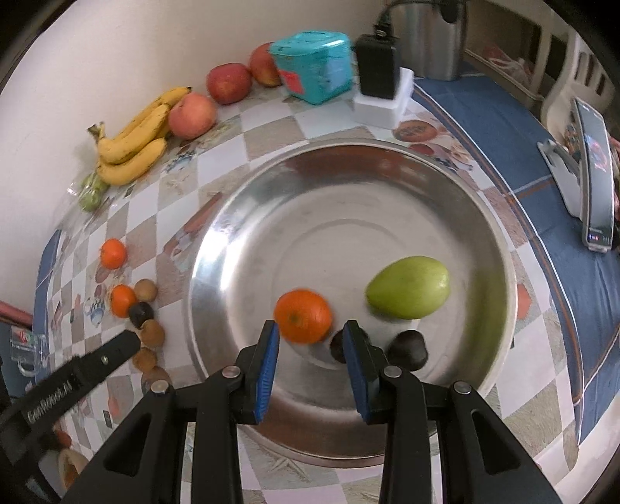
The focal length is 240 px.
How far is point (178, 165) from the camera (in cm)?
26.3
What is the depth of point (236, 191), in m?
0.18
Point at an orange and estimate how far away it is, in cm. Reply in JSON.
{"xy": [303, 316], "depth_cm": 13.9}
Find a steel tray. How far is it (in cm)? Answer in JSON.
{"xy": [349, 194], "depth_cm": 18.9}
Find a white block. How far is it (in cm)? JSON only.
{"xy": [377, 112], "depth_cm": 19.6}
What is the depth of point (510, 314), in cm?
10.4
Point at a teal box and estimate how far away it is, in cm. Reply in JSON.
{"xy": [313, 65], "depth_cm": 19.0}
